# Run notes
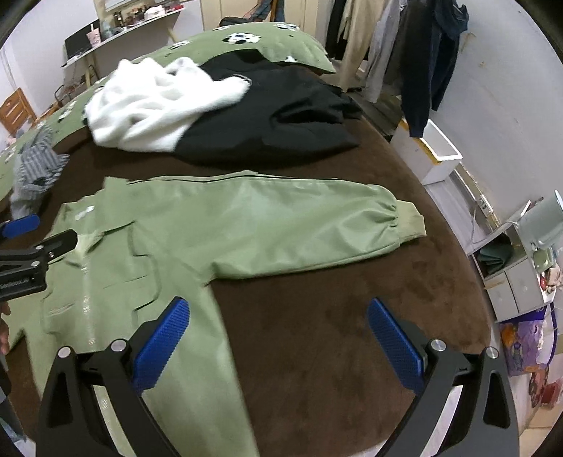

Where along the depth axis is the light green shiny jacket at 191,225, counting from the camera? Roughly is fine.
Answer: About 35 cm
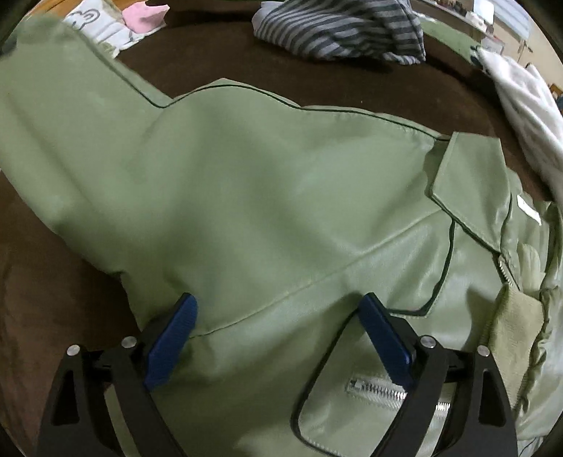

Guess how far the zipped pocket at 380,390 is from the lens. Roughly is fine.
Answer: About 8 cm
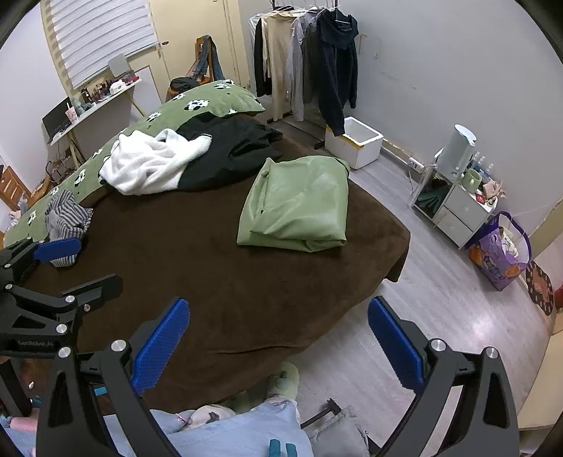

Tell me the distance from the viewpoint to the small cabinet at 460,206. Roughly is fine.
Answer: About 89 cm
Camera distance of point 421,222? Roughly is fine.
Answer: About 114 cm
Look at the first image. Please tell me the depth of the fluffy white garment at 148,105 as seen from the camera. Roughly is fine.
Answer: About 38 cm
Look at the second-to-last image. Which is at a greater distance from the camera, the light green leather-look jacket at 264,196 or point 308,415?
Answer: The light green leather-look jacket at 264,196
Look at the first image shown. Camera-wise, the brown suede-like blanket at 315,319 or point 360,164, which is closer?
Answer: The brown suede-like blanket at 315,319
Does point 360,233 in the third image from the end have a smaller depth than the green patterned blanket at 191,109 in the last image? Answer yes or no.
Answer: Yes
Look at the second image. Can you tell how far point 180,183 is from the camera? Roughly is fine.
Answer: About 13 cm
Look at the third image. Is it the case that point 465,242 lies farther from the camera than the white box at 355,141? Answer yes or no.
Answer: No
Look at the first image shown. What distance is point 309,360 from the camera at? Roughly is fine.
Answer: About 26 cm
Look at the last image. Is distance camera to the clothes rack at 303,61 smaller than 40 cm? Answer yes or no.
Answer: No
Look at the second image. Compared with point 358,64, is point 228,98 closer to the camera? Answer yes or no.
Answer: Yes
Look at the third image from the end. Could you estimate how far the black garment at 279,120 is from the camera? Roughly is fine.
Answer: About 39 cm
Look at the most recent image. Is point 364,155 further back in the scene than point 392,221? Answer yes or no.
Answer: Yes
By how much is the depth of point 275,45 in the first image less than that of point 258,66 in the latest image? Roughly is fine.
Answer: 72 cm
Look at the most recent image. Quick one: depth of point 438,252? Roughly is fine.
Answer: About 102 cm
